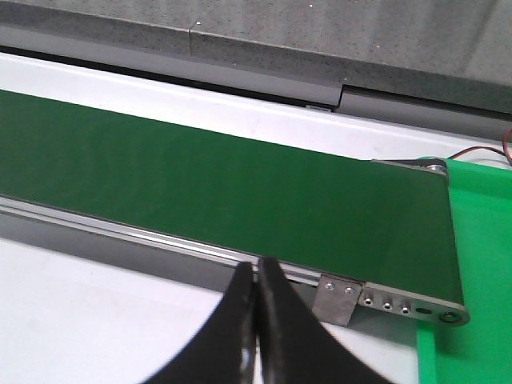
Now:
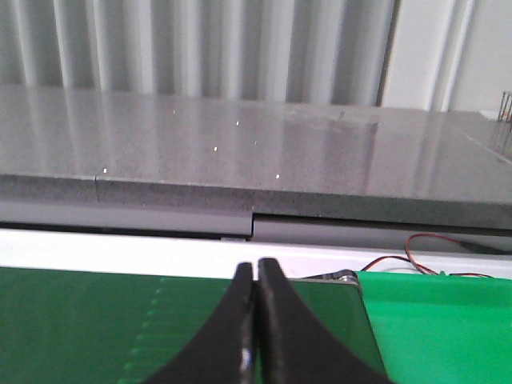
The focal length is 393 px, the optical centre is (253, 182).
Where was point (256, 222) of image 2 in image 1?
[345, 94]
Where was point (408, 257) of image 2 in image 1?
[504, 150]
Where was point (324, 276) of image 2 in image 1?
[411, 161]
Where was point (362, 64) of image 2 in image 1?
out of view
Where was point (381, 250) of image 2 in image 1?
[474, 139]
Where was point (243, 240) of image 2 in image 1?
[328, 110]
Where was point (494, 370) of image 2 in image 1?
out of view
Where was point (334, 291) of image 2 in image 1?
[418, 178]
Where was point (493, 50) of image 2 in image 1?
out of view
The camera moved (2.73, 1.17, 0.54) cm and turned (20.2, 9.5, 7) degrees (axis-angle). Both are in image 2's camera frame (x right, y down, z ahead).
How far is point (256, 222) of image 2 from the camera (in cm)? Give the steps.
Match in image 1: (345, 94)
Lens distortion: small
Without the rotation = (345, 94) rotated by (-20.2, -9.5, -7) degrees = (274, 228)
Disparity in x = 274 - 256 = 18 px
Pixels from centre = 274 - 253 = 21 px
Depth = (focal length × move right - pixels from centre × move ahead) / disparity = (393 × 2.73 - 21 × 0.54) / 18 = (1072.89 - 11.34) / 18 = 1061.55 / 18 = 59.0 cm
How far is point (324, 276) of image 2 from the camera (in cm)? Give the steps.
Match in image 1: (411, 161)
Lens distortion: small
Without the rotation = (411, 161) rotated by (-20.2, -9.5, -7) degrees = (348, 285)
Disparity in x = 348 - 324 = 24 px
Pixels from centre = 348 - 253 = 95 px
Depth = (focal length × move right - pixels from centre × move ahead) / disparity = (393 × 2.73 - 95 × 0.54) / 24 = (1072.89 - 51.3) / 24 = 1021.59 / 24 = 42.6 cm
